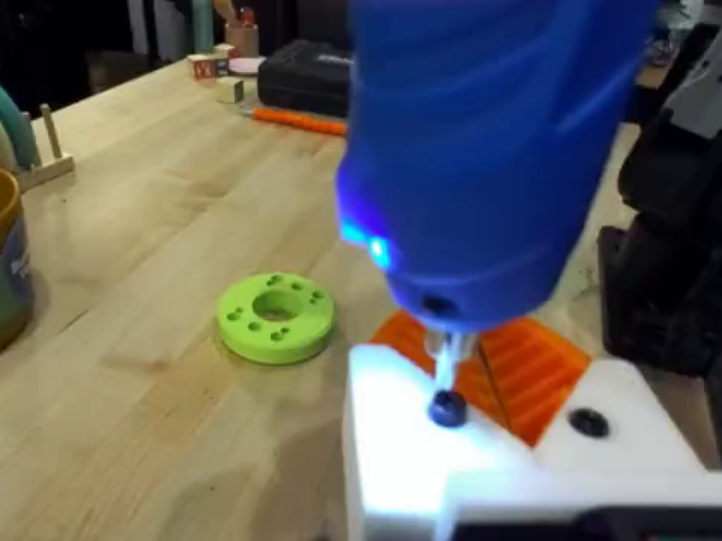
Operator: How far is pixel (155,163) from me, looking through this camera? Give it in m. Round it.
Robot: About 0.63 metres
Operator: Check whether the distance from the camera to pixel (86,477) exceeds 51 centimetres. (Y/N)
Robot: N
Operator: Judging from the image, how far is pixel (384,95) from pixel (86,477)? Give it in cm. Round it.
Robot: About 30 centimetres
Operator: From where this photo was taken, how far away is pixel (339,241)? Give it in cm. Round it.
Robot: About 53 centimetres
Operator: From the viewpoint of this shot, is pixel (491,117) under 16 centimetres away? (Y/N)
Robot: Y
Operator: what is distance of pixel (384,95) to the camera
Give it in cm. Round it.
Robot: About 8 centimetres
